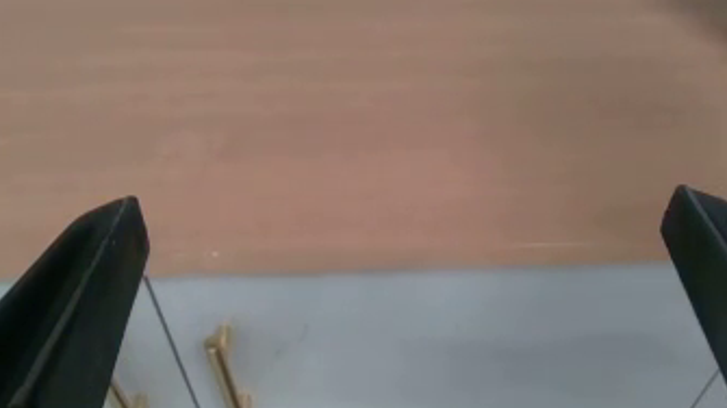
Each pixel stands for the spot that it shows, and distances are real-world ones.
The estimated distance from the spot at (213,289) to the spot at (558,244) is 8.1 inches.
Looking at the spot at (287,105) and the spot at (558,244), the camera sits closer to the spot at (558,244).
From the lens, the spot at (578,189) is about 17.1 inches away.
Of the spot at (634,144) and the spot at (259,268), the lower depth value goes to the spot at (259,268).
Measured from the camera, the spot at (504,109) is 19.4 inches away.
